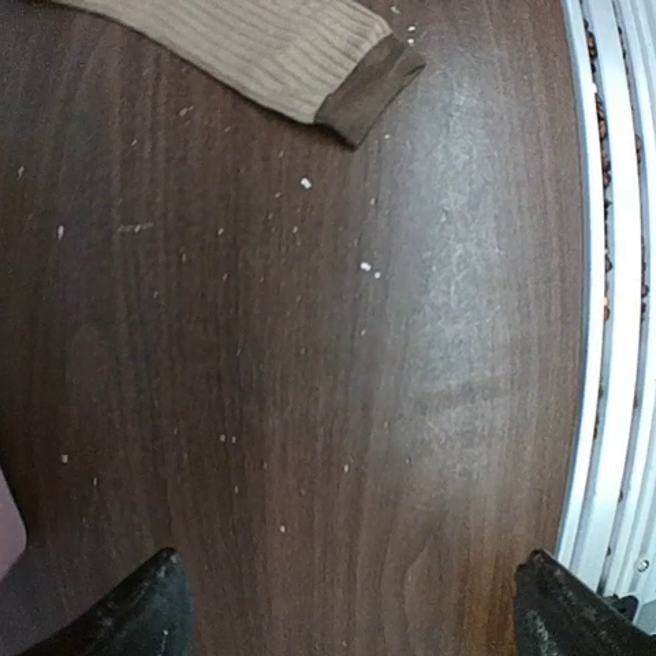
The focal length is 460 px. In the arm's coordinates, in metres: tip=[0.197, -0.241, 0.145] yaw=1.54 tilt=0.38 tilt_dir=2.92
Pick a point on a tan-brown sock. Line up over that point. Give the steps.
Tan-brown sock: at (323, 62)
Spot straight below the gripper: (332, 432)
Offset right in the image ≈ -0.006 m
Offset up in the image ≈ 0.192 m
Image right, in the arm's axes = (cos(yaw), sin(yaw)) = (cos(1.54), sin(1.54)) = (0.031, 1.000)
Image up, in the arm's axes = (-sin(yaw), cos(yaw)) = (-1.000, 0.031)
Move = offset right * image right + offset up * image up = -0.006 * (0.031, 1.000) + 0.192 * (-1.000, 0.031) = (-0.192, 0.000) m
Target = tip + move = (0.197, -0.241) + (-0.192, 0.000) = (0.005, -0.241) m
Distance to move = sqrt((-0.192)^2 + 0.000^2) = 0.192 m
Lined up before the move (within 0.02 m)? 0.192 >= 0.02, so no
